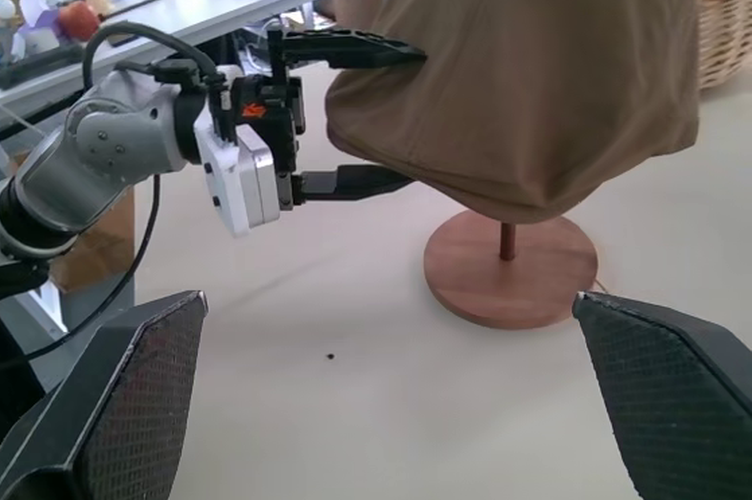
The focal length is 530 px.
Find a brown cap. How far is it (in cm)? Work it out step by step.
Position in the image: (536, 79)
Opposite edges: (332, 84), (698, 84)
Size in the image = 698 − 332 = 366 px
True size ≈ 21.1 cm
Distance = focal length × true size / size in the image = 530 × 21.1 / 366 = 30.6 cm
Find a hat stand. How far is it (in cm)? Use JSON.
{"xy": [510, 272], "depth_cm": 43.9}
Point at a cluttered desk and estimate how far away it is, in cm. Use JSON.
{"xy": [53, 51], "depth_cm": 106.7}
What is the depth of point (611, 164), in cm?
29.3
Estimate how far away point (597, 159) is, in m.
0.289
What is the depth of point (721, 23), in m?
0.528
